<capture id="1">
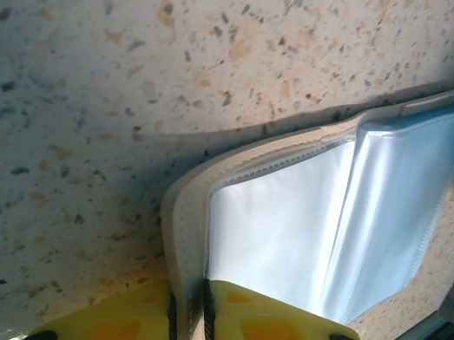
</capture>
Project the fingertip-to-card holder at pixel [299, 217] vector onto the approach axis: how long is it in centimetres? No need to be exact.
~2 centimetres.

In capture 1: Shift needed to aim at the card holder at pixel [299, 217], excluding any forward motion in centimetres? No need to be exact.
3 centimetres to the right, 1 centimetre up.

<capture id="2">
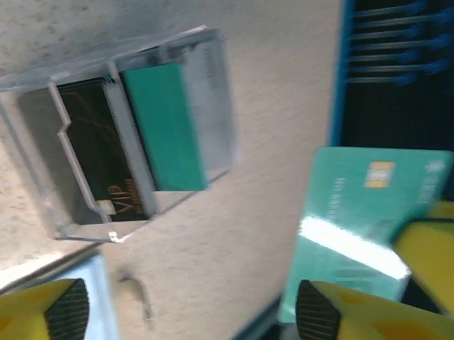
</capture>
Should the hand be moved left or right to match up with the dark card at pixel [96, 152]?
Left.

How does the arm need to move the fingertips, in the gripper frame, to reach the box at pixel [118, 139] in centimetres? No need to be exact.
4 centimetres to the left, 1 centimetre up, 10 centimetres forward.

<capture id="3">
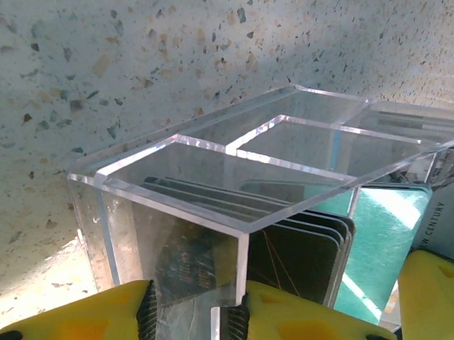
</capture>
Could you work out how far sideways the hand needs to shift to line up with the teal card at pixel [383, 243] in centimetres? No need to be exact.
6 centimetres to the right.

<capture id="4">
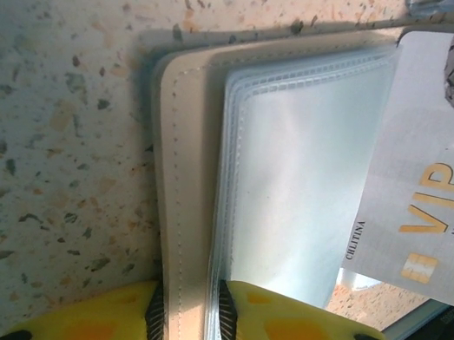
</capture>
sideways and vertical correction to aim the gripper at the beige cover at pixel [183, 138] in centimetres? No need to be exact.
0 centimetres to the left, 5 centimetres up.

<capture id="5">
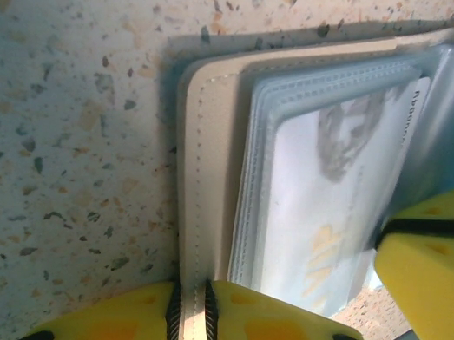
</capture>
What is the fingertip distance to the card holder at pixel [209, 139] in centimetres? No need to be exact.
~5 centimetres.

